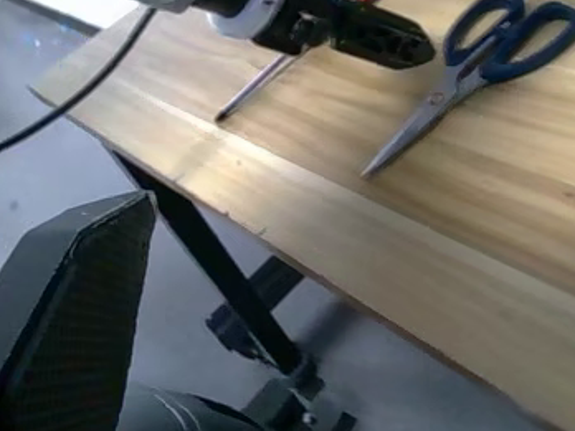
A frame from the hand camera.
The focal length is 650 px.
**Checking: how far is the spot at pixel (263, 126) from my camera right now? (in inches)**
About 18.6 in

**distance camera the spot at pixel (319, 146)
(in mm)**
About 430 mm

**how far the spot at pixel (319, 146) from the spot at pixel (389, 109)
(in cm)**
About 5.2 cm

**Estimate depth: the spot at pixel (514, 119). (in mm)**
About 372 mm

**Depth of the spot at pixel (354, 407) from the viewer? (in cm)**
About 105.0 cm

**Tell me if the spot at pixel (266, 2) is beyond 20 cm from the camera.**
Yes

